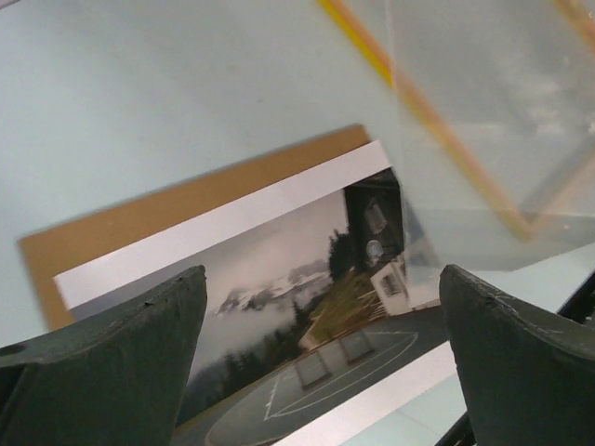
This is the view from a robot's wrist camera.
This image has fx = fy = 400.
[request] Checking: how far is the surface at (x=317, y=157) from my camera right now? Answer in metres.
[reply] 0.495 m
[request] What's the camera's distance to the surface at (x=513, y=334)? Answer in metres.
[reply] 0.087 m
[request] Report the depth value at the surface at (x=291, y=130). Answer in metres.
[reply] 0.497 m
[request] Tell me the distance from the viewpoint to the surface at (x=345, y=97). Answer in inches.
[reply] 20.3 in
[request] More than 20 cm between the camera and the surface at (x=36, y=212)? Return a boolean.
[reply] true
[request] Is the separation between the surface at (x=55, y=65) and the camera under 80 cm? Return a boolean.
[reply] true
